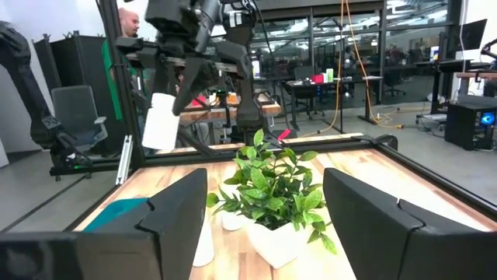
- The plant — how far ahead of the fingertips along the approach axis? (in inches) Reply in plain English.
- The forward offset of the plant from the gripper's fingertips along the approach axis is 6.2 in.
- How far is it from the fingertips to the white pot at (278,244)? (in inches) Reply in plain English.
- The gap between the jaw tips and the white pot at (278,244) is about 9.4 in.
- Vertical offset of the plant w.r.t. gripper axis, gripper frame. (in inches) Reply in plain English.
- The up/down offset of the plant from the tool axis, in the gripper's frame, is 4.6 in down.
- what's the side-to-side gap from the fingers to the plant
(in inches) Reply in plain English.
- Seen from the wrist camera, the plant is offset from the fingertips by 1.0 in right.
